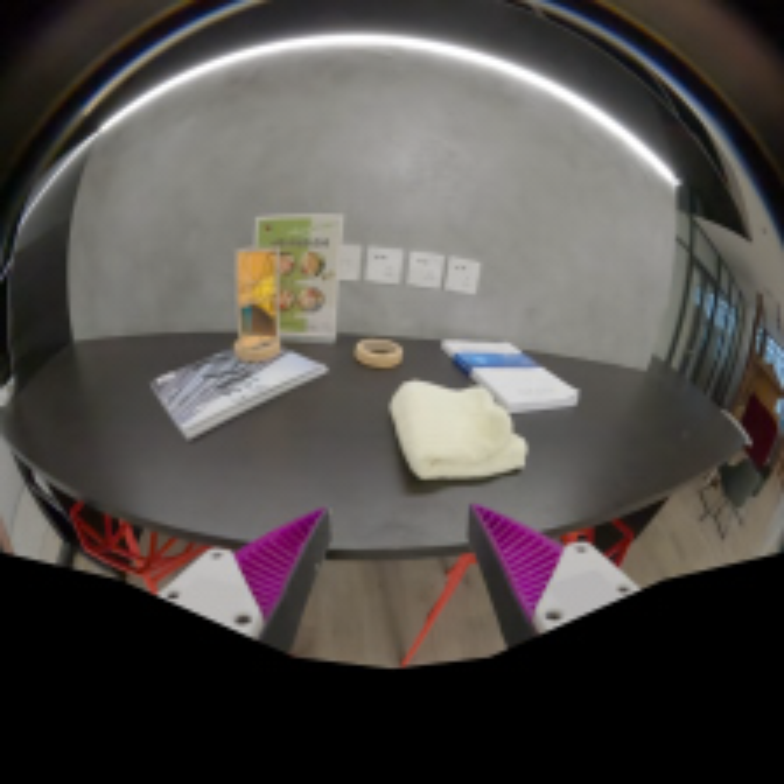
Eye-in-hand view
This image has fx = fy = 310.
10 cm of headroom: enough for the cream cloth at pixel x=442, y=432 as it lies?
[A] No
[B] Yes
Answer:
[B] Yes
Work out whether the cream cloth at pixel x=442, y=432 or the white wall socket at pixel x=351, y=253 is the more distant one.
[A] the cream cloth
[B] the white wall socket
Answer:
[B] the white wall socket
